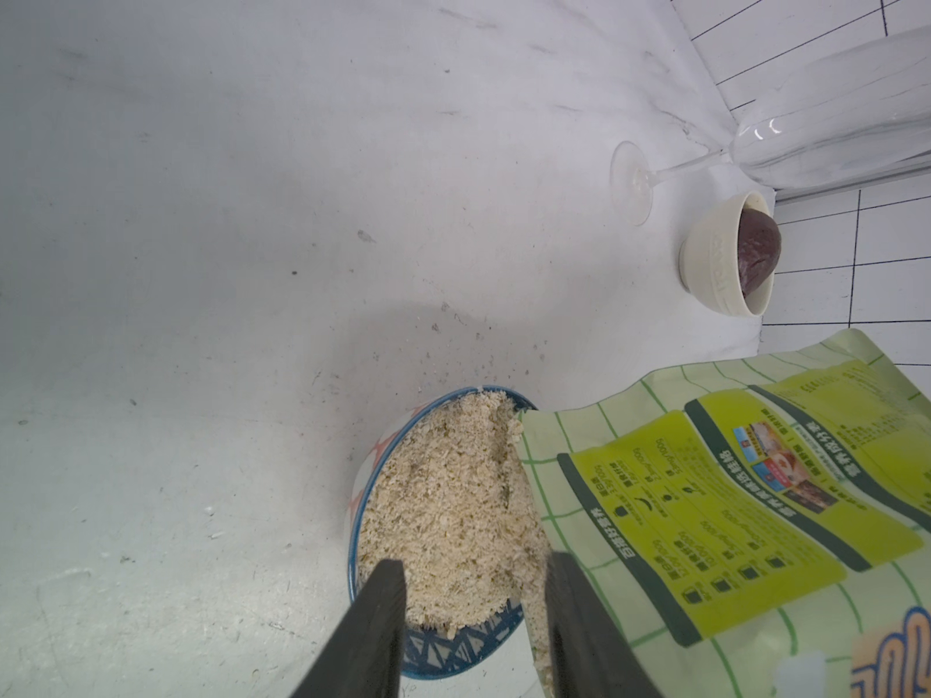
Relative to the jaws, the side-to-side position of the bowl seen at column 706, row 257 is 9.2 inches to the right.
The gripper's remaining advance to be level with the bowl seen at column 706, row 257 is 11.7 inches.
